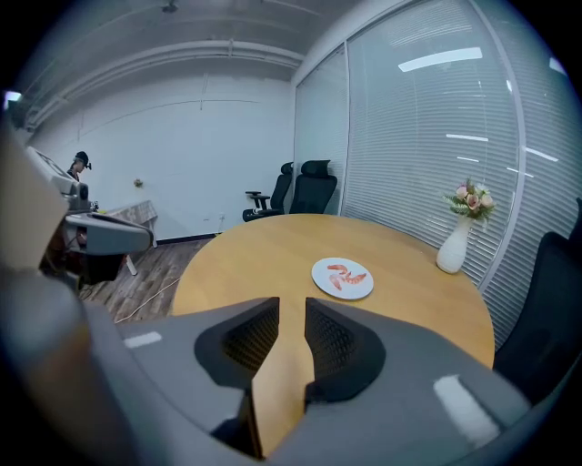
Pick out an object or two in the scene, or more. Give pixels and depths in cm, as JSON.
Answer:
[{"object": "plate", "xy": [342, 278], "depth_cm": 30.8}]

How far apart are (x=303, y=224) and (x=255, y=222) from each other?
240mm

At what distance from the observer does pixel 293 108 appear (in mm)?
1614

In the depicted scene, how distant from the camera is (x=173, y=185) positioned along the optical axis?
1559 mm

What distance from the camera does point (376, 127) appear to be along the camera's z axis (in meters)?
0.686

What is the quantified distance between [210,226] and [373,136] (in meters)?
2.268

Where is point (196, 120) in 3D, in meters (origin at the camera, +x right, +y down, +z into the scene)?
(-1.333, -1.536, 1.373)

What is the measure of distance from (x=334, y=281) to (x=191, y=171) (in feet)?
7.303

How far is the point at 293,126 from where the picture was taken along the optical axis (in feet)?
5.659

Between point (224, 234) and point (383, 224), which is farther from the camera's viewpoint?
point (383, 224)

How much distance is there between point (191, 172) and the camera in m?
1.608

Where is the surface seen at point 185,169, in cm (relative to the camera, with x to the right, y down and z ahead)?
(-151.9, -86.2, 155.7)

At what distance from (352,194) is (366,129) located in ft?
1.589

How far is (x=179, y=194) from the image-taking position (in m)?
1.635

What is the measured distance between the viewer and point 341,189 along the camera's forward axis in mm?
1081

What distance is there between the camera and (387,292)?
26.6 cm

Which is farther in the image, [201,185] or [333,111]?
[201,185]

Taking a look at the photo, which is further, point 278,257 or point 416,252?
point 416,252
